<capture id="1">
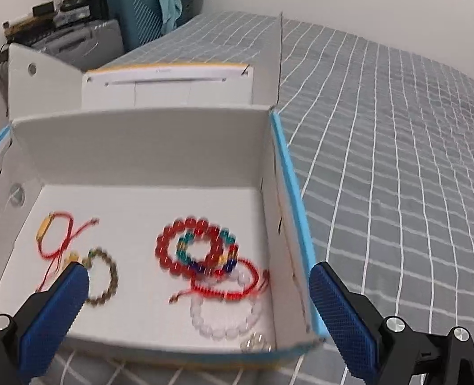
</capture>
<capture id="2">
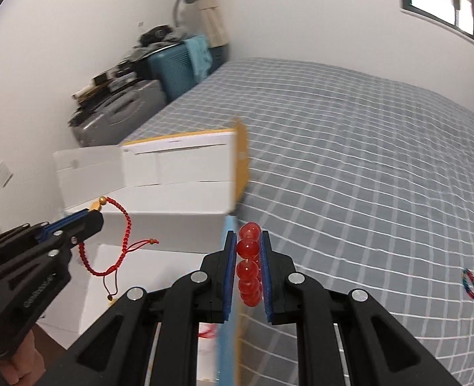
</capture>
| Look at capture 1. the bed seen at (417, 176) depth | 41.1 centimetres. |
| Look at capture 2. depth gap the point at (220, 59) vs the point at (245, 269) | 93.8 centimetres. |
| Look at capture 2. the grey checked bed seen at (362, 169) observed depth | 42.7 centimetres. |
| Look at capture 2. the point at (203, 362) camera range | 22.1 centimetres. |
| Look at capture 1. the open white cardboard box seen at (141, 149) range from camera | 30.5 centimetres. |
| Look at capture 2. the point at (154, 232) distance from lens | 30.2 centimetres. |
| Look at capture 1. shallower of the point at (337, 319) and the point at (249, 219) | The point at (337, 319). |
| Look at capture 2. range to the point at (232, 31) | 93.7 centimetres. |
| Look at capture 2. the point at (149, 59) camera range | 77.7 centimetres. |
